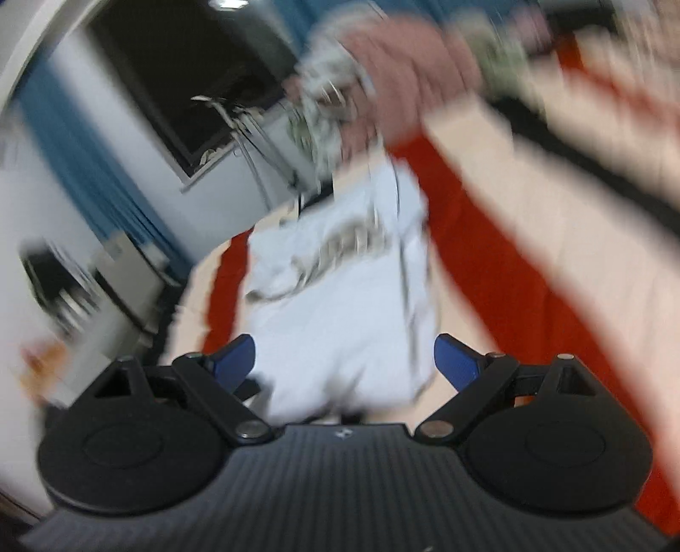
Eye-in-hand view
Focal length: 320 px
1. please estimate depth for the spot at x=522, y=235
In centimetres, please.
28.2 cm
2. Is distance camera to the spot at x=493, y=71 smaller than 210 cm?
yes
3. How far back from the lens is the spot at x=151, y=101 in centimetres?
147.8 cm
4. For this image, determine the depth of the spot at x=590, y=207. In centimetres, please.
24.8 cm
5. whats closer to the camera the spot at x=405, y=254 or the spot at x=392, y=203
the spot at x=405, y=254
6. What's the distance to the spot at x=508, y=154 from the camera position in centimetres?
38.5 cm
